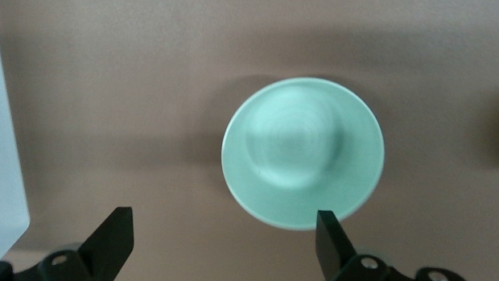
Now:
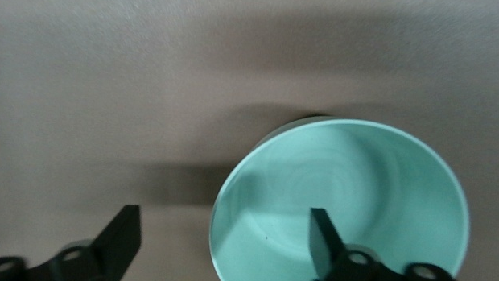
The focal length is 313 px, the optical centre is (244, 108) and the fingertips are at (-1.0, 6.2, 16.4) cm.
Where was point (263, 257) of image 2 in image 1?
[259, 183]
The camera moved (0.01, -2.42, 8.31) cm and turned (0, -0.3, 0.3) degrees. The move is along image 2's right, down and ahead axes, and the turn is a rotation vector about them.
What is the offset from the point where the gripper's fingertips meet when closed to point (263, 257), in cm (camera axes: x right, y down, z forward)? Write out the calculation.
Same point in image 1: (259, 183)
Lens distortion: small
Corrected for the turn = (259, 183) rotated by (0, 0.3, -0.3) degrees = (261, 183)
Shift in y = 183 - 257 = -74 px
Pixels from centre = 183 - 108 = 75 px
Depth = (focal length * move down - pixels from centre * move ahead) / shift = (313 * (-2.42) - 75 * 8.31) / (-74) = (-757.46 - 623.25) / (-74) = -1380.71 / (-74) = 18.7 cm
Right of the camera = (x - centre x) * depth / focal length = (263 - 244) * 18.7 / 313 = 1.1 cm
Down from the camera = (y - centre y) * depth / focal length = (257 - 108) * 18.7 / 313 = 8.9 cm
Offset = (right, down, depth) - fingertips = (1.1, 8.9, 18.7) - (-1.0, 6.2, 16.4) = (2.1, 2.7, 2.3) cm
Would the fingertips close on that exact spot? no
